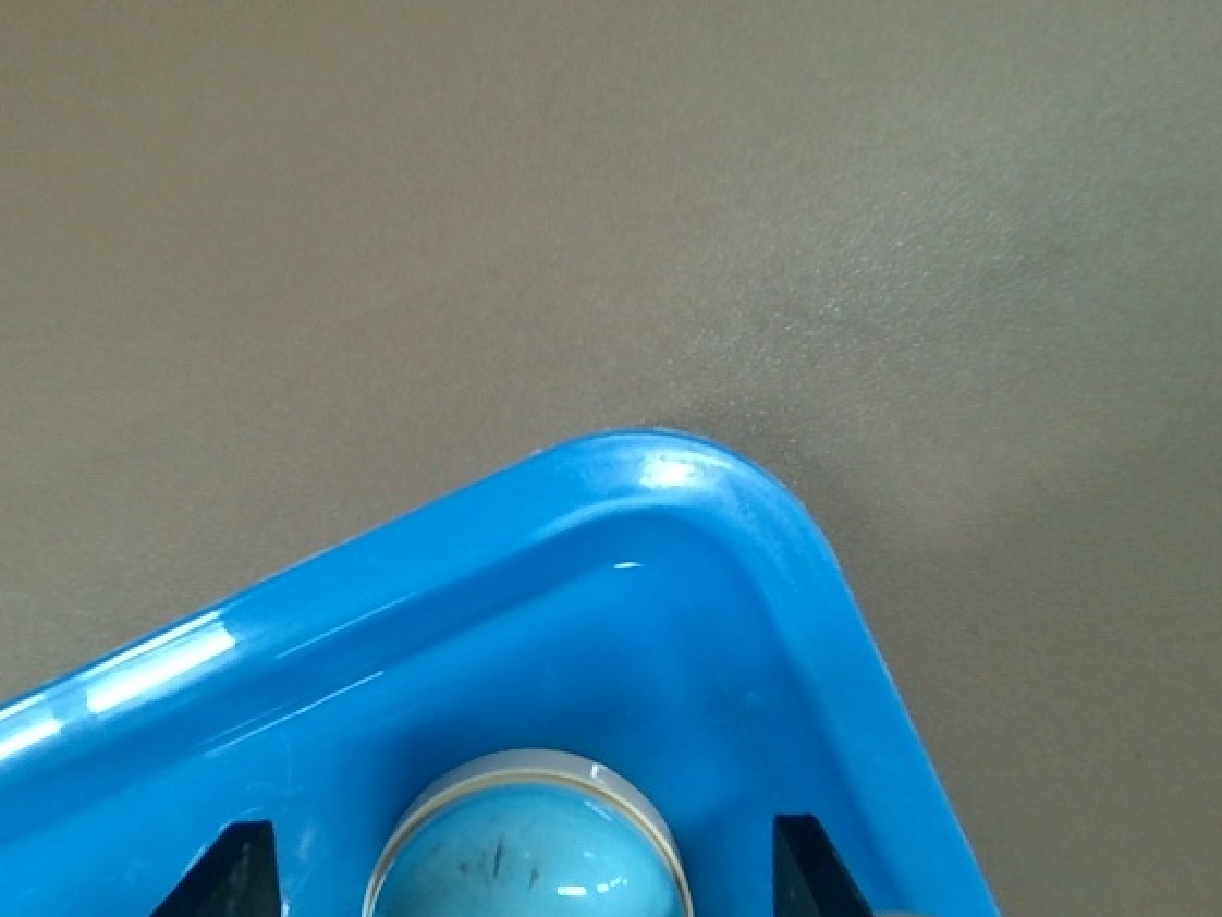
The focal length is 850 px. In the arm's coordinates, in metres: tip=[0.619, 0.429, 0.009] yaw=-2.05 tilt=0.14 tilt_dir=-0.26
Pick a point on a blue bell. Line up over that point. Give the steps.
Blue bell: pixel (528, 894)
Where the gripper would land: (524, 833)
Gap right in the picture ~ 0.003 m
Gap up in the picture ~ -0.001 m
Picture right, in the arm's axes = (cos(yaw), sin(yaw)) = (cos(-2.05), sin(-2.05)) = (-0.461, -0.887)
Picture up, in the arm's axes = (-sin(yaw), cos(yaw)) = (0.887, -0.461)
Move = gap right * picture right + gap up * picture up = 0.003 * (-0.461, -0.887) + (-0.001) * (0.887, -0.461) = (-0.002, -0.002) m
Target = tip + move = (0.619, 0.429) + (-0.002, -0.002) = (0.617, 0.427) m
Length of the move = sqrt((-0.002)**2 + (-0.002)**2) = 0.003 m
Lined up to begin with (within 0.02 m)? 0.003 < 0.02, so yes
